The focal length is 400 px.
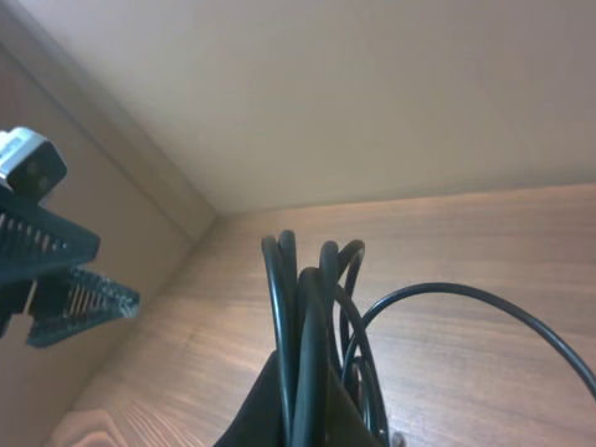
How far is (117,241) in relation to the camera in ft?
3.200

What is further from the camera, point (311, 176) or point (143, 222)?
point (143, 222)

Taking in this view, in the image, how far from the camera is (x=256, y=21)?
2.014 ft

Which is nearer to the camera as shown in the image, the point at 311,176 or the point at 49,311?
the point at 49,311

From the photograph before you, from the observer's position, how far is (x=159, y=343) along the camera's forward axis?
0.860m

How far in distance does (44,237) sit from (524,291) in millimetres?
495

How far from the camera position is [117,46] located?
2.639ft

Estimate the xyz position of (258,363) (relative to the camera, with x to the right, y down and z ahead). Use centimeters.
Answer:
(-6.3, 22.6, 65.2)

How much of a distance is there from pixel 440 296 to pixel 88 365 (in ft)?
2.628

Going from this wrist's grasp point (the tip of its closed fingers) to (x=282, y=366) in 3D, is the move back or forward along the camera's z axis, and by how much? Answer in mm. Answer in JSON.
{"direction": "back", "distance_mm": 24}

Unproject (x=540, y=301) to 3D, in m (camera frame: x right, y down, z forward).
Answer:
(0.283, 0.090, 0.463)

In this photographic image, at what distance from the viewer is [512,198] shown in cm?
59.4

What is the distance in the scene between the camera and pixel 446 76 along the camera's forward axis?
0.538m

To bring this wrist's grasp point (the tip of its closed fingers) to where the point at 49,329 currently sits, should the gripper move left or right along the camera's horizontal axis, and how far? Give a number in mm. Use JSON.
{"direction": "left", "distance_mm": 175}

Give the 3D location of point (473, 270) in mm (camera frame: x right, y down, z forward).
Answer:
(240, 63, 545)

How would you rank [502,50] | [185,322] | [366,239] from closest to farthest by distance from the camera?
[502,50] < [366,239] < [185,322]

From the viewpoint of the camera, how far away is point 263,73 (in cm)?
68.5

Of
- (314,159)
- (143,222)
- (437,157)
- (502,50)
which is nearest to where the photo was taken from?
(502,50)

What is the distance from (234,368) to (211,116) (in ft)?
1.628

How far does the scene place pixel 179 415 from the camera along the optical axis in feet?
2.196

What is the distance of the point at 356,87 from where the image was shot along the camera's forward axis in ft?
2.038

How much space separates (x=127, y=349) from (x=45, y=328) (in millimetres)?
708

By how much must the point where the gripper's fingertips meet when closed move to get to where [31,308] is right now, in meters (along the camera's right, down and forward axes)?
(-0.190, 0.026, 0.191)

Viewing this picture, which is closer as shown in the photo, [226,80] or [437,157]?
[437,157]

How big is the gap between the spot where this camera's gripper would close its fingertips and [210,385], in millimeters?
649

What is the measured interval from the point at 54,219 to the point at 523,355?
0.457 meters

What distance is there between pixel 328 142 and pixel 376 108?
0.130 m
